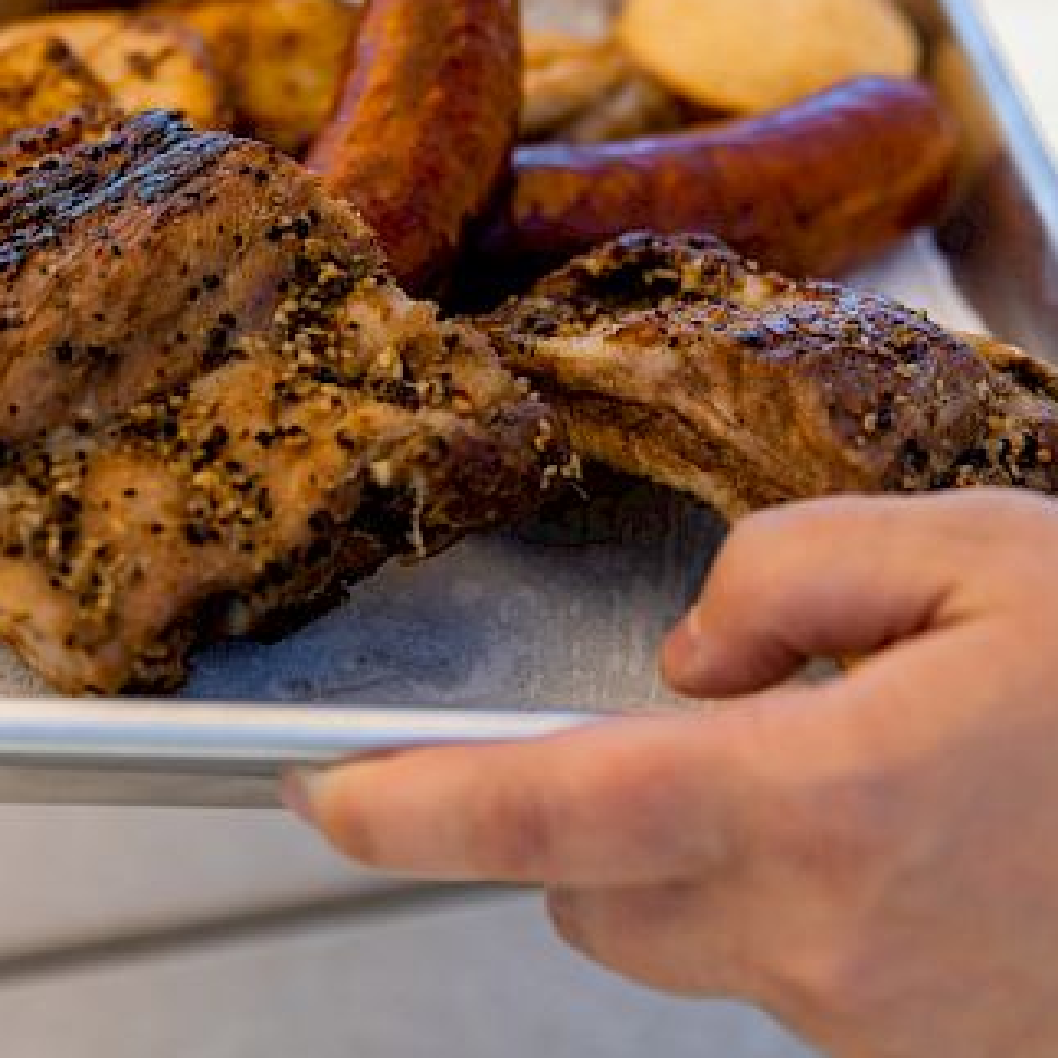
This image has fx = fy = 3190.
Need depth of the grilled sausage @ [745, 181] from the camera. In mm, please. Tell me briefly. 547 mm, roughly.
